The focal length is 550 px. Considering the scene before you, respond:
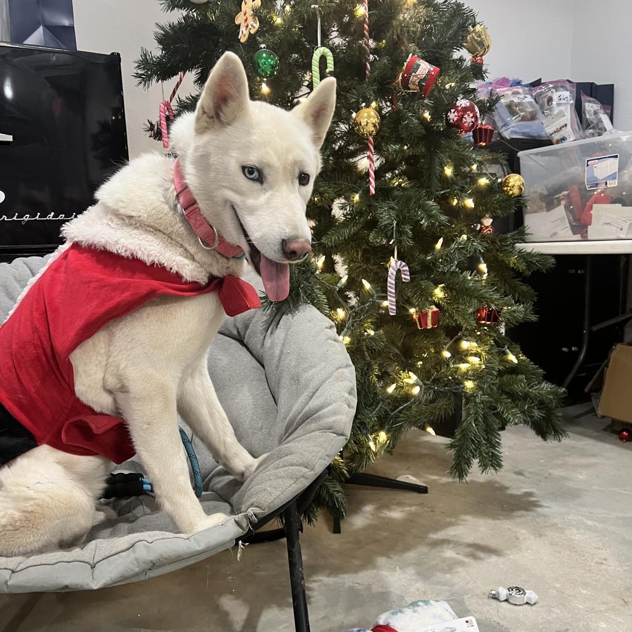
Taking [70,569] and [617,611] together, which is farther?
[617,611]

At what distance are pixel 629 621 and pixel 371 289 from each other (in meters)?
1.01

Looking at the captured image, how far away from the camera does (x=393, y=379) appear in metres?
1.75

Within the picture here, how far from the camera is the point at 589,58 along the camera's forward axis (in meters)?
3.21

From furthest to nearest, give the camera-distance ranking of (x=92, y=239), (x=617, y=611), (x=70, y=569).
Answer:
(x=617, y=611), (x=92, y=239), (x=70, y=569)

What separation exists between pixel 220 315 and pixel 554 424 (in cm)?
125

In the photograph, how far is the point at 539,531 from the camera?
1.59 metres

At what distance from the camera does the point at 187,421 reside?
115cm

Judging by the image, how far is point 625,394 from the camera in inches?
91.2

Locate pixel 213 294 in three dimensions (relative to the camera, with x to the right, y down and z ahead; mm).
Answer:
(-182, -38, 981)

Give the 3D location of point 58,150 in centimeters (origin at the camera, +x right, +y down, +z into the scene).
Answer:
(-84, -54, 180)

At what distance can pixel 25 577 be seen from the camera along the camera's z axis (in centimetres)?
77

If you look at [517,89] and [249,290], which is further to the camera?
[517,89]

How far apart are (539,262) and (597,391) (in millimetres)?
1301

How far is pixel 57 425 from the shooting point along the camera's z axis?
93 centimetres

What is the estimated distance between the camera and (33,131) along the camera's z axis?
1.75 metres

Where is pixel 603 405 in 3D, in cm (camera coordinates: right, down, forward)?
(125, 39, 240)

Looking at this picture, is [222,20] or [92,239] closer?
[92,239]

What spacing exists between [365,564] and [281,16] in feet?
4.96

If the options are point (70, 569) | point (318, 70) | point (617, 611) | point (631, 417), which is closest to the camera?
point (70, 569)

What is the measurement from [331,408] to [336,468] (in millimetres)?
610

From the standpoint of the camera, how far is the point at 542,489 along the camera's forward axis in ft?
6.10

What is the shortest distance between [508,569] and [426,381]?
0.59 meters
